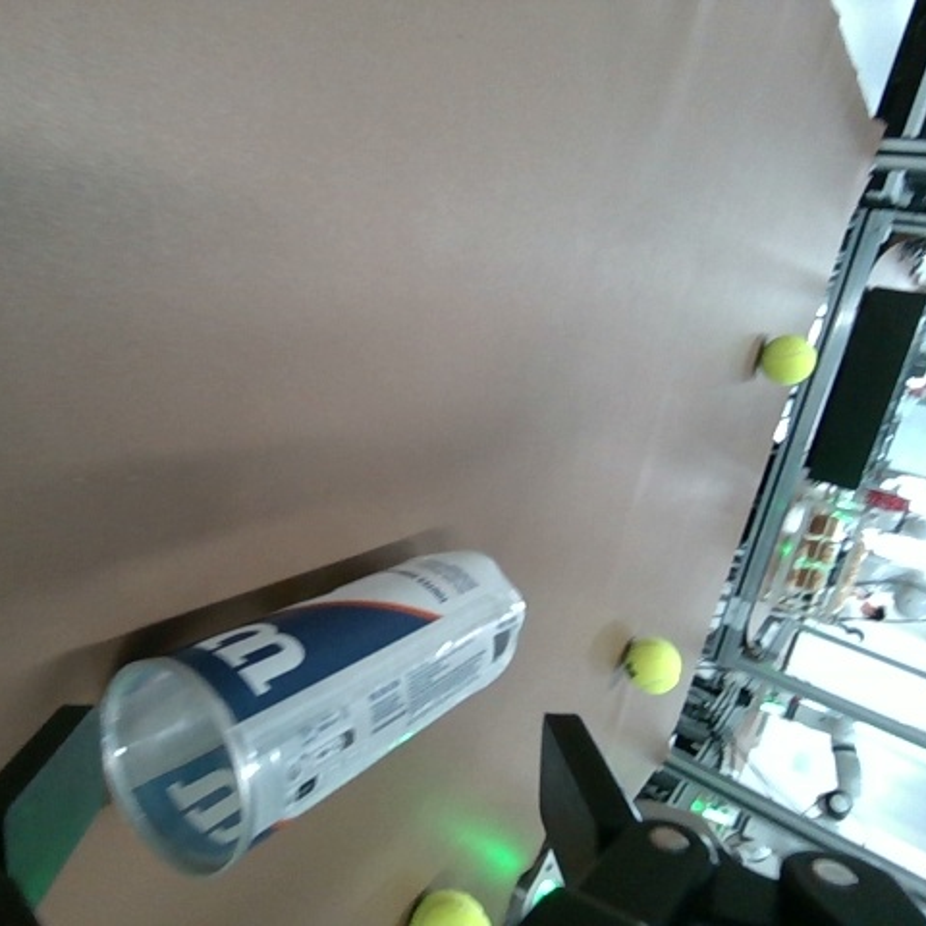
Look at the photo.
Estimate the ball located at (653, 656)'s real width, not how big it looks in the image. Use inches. around 2.7 inches
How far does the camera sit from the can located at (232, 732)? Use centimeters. around 24.0 centimeters
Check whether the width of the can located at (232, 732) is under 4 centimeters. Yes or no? no
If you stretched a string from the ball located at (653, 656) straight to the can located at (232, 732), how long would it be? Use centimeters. around 80.4 centimeters
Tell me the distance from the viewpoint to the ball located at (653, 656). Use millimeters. around 924 millimeters
